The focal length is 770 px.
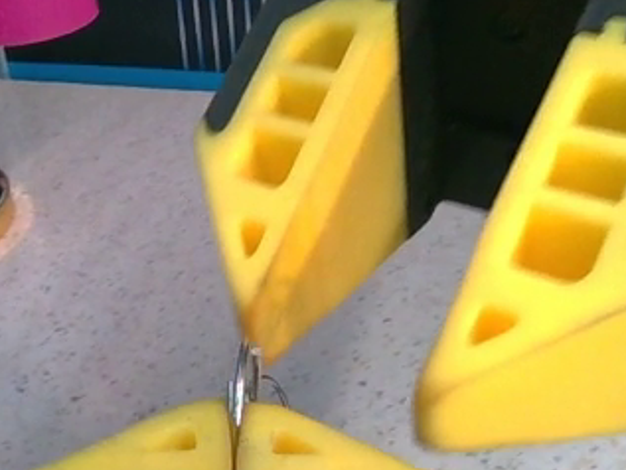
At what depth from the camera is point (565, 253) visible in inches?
4.29

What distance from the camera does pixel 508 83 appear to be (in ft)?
0.515

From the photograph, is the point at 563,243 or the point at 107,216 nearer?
the point at 563,243

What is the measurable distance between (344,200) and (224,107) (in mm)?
26

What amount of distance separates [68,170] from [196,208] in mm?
130

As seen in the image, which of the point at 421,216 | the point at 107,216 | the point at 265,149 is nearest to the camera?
the point at 265,149

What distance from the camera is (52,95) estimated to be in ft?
2.392

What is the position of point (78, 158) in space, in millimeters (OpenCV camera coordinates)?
(-192, -62, 609)

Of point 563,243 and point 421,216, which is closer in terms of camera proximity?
point 563,243

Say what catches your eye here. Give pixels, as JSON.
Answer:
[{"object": "thin silvery keyring", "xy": [239, 390]}]

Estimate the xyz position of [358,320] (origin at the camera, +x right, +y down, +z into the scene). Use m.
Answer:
(0.024, 0.046, 0.431)

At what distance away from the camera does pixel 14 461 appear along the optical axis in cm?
35.2

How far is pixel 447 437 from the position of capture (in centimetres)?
10.6

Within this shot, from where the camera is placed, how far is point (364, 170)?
5.37 inches

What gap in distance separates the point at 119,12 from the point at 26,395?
1.663ft

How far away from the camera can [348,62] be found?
12.9cm

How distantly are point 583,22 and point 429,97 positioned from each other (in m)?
0.044

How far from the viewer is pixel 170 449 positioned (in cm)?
8.2
